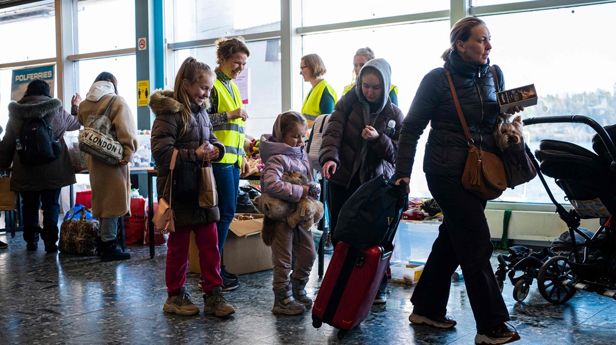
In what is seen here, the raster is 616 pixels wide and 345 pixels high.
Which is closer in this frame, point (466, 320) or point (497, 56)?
point (466, 320)

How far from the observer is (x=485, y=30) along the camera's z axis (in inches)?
103

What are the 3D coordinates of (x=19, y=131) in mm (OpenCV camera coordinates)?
(-2535, -365, 5320)

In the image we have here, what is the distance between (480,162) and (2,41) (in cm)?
1052

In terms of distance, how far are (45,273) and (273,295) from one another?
6.26 ft

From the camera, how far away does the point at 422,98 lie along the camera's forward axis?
2689 mm

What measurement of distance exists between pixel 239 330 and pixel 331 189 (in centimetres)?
91

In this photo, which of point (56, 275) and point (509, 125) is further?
point (56, 275)

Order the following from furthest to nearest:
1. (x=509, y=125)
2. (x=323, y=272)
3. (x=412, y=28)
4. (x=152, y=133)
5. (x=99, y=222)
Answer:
(x=412, y=28) > (x=99, y=222) > (x=323, y=272) > (x=152, y=133) > (x=509, y=125)

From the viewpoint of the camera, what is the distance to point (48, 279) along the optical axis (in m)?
4.28

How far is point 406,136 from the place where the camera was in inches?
108

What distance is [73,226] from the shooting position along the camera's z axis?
17.3ft

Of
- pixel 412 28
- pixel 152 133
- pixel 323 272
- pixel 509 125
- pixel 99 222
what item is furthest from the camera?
pixel 412 28

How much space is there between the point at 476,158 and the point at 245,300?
169 cm

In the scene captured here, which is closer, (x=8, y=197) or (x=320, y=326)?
(x=320, y=326)

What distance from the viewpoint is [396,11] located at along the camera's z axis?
6238mm

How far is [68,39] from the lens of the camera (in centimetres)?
940

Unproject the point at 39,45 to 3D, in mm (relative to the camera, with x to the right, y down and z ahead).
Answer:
(-4445, -2106, 10008)

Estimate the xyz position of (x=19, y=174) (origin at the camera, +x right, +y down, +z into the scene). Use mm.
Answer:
(-2533, 15, 5305)

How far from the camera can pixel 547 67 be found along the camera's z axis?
5.52 meters

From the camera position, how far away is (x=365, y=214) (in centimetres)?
265

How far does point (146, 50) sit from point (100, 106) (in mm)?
3409

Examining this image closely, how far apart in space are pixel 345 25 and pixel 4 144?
11.7ft
